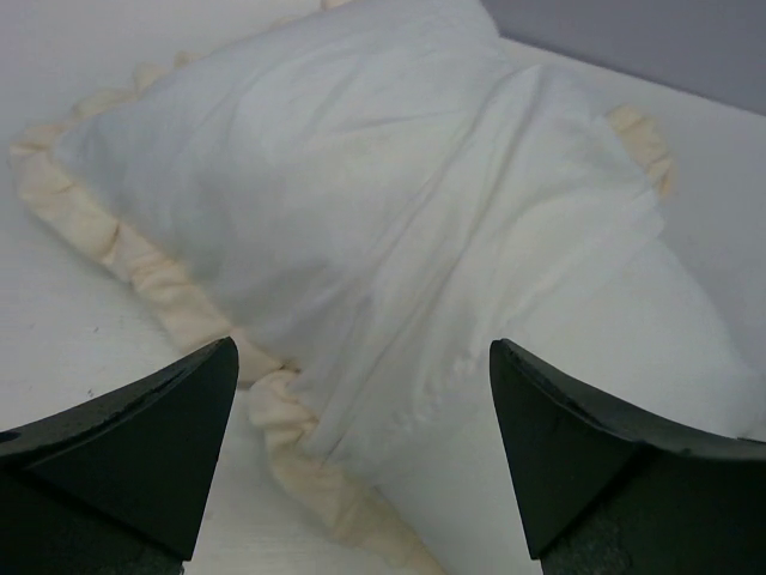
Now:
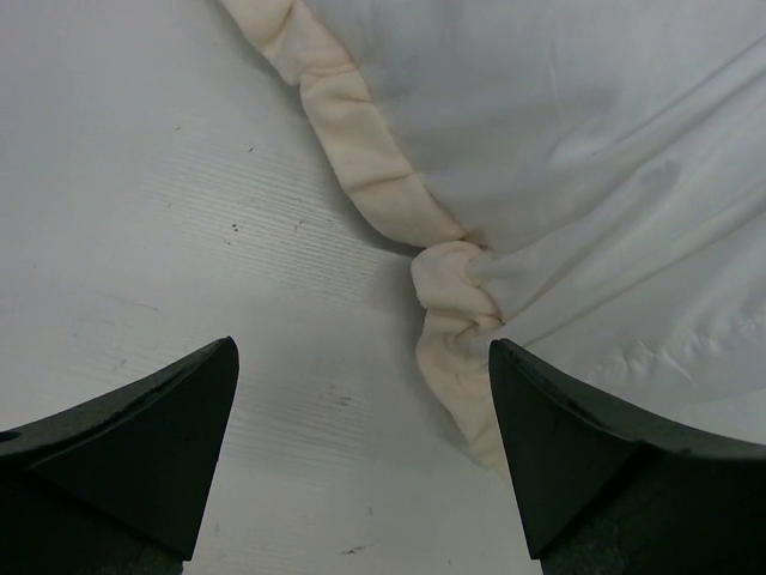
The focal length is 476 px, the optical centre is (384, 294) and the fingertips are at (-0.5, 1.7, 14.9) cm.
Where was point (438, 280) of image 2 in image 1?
[265, 406]
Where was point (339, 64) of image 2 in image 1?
[160, 262]
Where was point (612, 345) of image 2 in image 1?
[387, 418]
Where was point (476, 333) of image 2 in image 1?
[306, 438]
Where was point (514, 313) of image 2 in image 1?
[320, 413]
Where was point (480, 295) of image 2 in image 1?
[298, 407]
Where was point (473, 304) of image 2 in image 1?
[295, 416]
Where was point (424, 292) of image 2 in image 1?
[255, 418]
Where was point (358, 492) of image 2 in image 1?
out of view
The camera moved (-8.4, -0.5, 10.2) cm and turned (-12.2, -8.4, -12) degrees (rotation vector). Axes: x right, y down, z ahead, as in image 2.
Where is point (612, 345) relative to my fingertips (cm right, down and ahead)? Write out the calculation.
In image 1: (387, 418)
Lens distortion: small
With the camera's turn undone = (387, 418) rotated by (12.2, 8.4, 12) degrees = (441, 320)
Parallax in x = 441 - 612 = -171 px
Pixels from centre = 441 - 384 = 57 px
Depth = (focal length * move right - pixels from centre * move ahead) / parallax = (476 * (-8.4) - 57 * 10.2) / (-171) = (-3998.4 - 581.4) / (-171) = -4579.8 / (-171) = 26.8 cm
Right of the camera = (x - centre x) * depth / focal length = (612 - 384) * 26.8 / 476 = 12.8 cm
Down from the camera = (y - centre y) * depth / focal length = (345 - 294) * 26.8 / 476 = 2.9 cm
From the fingertips = (right, down, depth) - fingertips = (12.8, 2.9, 26.8) - (-0.5, 1.7, 14.9) = (13.3, 1.2, 11.9) cm
Would the fingertips close on that exact spot? no
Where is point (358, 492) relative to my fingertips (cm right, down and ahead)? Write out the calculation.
In image 1: out of view, so can't triangulate
Estimated depth: about 32.4 cm
Right of the camera = (x - centre x) * depth / focal length = (358 - 384) * 32.4 / 476 = -1.8 cm
Down from the camera = (y - centre y) * depth / focal length = (492 - 294) * 32.4 / 476 = 13.5 cm
From the fingertips = (right, down, depth) - fingertips = (-1.8, 13.5, 32.4) - (-0.5, 1.7, 14.9) = (-1.3, 11.8, 17.5) cm
Would the fingertips close on that exact spot? no
